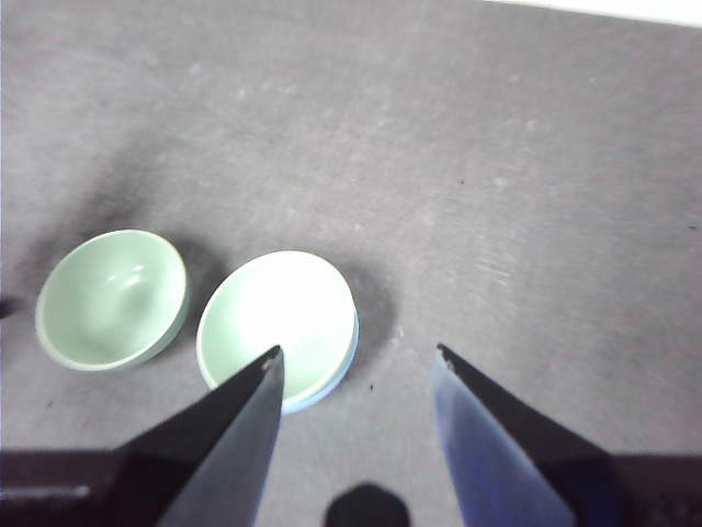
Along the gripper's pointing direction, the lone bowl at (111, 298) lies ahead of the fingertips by 33.3 centimetres.
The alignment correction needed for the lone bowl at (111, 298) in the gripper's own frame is 24.6 centimetres to the left and 14.0 centimetres down.
